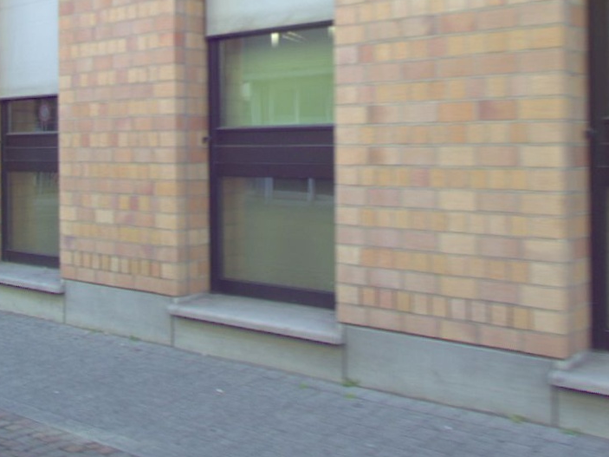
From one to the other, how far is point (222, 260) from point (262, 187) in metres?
0.67

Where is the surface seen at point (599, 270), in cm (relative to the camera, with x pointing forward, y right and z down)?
(500, 162, 22)

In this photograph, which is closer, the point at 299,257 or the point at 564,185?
the point at 564,185

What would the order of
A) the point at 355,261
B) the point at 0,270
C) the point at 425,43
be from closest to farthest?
the point at 425,43
the point at 355,261
the point at 0,270

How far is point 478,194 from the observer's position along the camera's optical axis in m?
5.04

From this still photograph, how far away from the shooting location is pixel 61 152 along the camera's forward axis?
290 inches

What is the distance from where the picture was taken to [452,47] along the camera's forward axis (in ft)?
16.6

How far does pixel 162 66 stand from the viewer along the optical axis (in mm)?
6508

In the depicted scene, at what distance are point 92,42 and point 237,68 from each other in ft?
4.30

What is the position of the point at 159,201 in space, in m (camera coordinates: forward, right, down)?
(6.63, -1.12, -0.20)

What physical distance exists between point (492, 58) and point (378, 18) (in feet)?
2.61

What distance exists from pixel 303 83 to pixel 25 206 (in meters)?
3.86

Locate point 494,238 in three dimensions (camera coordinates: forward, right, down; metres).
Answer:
(4.99, 1.05, 0.05)

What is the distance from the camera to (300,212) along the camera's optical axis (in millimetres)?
6472

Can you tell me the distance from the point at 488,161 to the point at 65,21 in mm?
4089

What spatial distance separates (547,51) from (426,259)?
4.43 feet

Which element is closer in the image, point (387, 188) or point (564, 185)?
point (564, 185)

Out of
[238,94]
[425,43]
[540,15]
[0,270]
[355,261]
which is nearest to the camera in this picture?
[540,15]

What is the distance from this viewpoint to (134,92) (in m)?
6.76

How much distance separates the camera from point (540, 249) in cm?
481

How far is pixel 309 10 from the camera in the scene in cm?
600

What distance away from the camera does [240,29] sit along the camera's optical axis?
21.2 feet

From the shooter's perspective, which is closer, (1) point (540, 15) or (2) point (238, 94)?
(1) point (540, 15)
